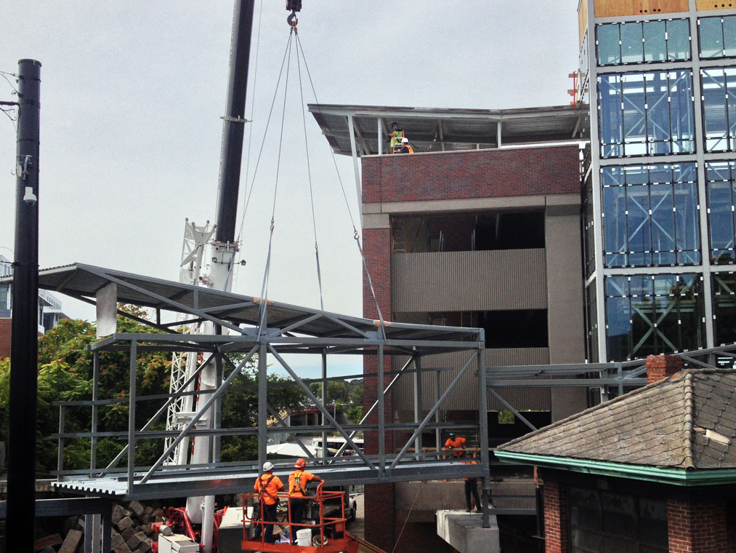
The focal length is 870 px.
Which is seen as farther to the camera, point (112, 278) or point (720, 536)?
point (112, 278)

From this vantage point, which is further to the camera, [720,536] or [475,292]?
[475,292]

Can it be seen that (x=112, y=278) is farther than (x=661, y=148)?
No

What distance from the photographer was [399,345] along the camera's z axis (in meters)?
20.1

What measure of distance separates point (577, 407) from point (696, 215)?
7447 mm

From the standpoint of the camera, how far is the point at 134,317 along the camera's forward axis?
19.0 meters

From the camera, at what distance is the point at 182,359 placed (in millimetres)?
32241

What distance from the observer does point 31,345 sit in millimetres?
11321

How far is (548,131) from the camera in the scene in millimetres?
34690

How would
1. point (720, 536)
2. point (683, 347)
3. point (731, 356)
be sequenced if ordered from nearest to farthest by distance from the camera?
1. point (720, 536)
2. point (731, 356)
3. point (683, 347)

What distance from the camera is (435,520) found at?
29429 mm

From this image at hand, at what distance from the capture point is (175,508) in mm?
28452

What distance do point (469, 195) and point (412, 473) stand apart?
43.1ft

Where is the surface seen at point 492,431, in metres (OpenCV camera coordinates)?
(5.51, 6.85, 38.76)

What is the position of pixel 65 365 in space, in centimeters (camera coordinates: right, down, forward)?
(-1419, 418, 4084)

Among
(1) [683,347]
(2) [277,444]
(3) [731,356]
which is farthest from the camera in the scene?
(2) [277,444]

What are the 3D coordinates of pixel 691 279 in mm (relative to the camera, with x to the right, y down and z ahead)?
(10421, 105, 28193)

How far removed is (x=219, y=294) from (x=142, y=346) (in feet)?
6.87

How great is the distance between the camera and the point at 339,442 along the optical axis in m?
55.5

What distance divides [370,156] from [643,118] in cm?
951

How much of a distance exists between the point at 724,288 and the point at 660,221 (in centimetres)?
292

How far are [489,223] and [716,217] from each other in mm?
11569

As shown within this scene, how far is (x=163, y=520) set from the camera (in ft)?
96.2
